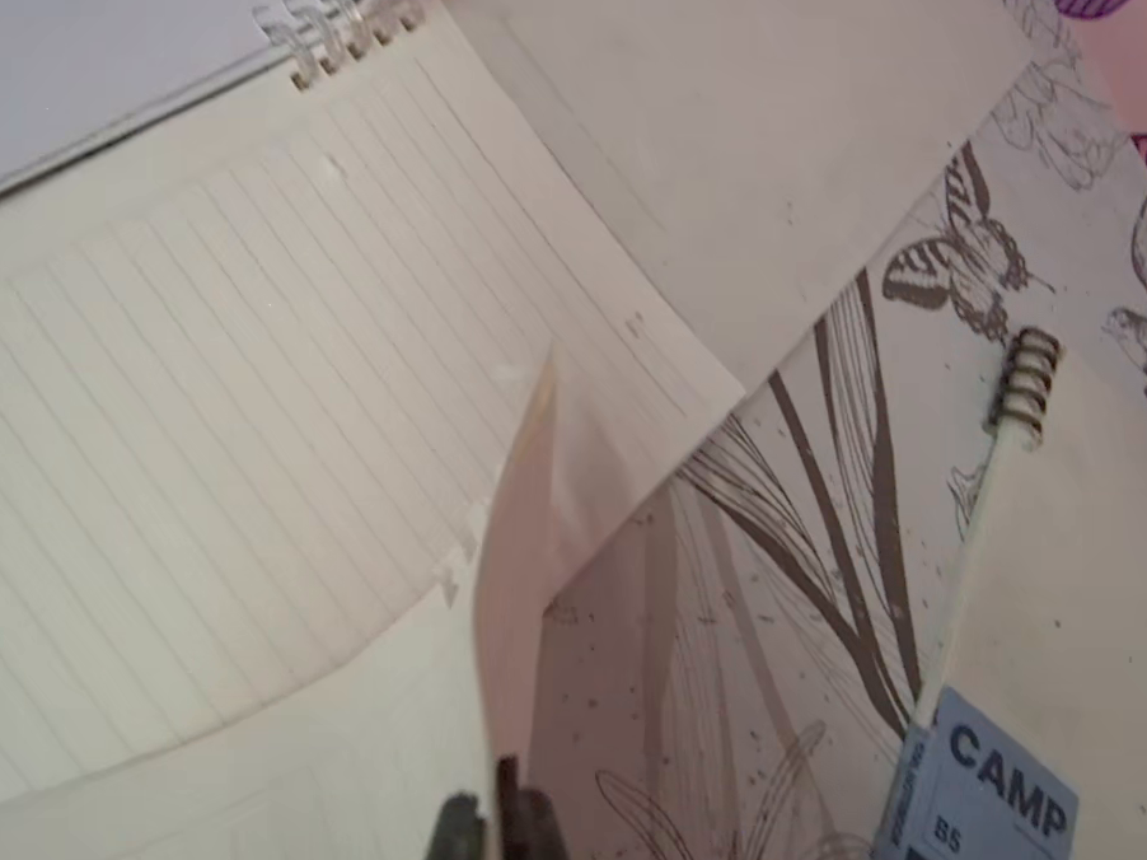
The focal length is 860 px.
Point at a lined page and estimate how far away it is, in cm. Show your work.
Pixel: (33, 523)
Opposite edges: (45, 183), (288, 690)
Span in the image = √((288 - 45)² + (690 - 183)²) = 562 px
Actual span ≈ 11.9 cm
Distance = focal length · actual span / span in the image = 860 · 11.9 / 562 = 18.2 cm
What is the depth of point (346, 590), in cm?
19.3
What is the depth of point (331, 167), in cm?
22.7
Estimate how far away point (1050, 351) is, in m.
0.31
